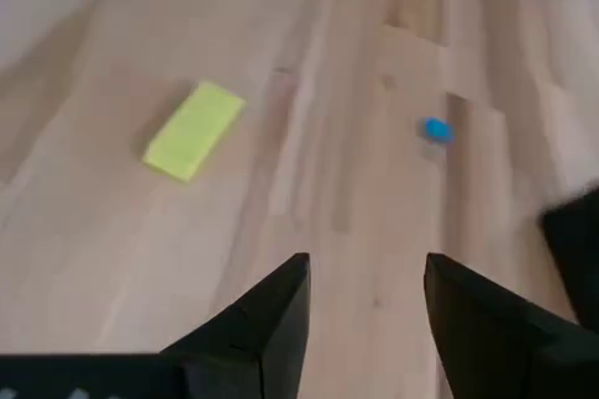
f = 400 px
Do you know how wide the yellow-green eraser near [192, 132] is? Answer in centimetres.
Roughly 2.2 cm.
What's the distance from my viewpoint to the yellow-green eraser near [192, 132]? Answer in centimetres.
Roughly 17.5 cm.
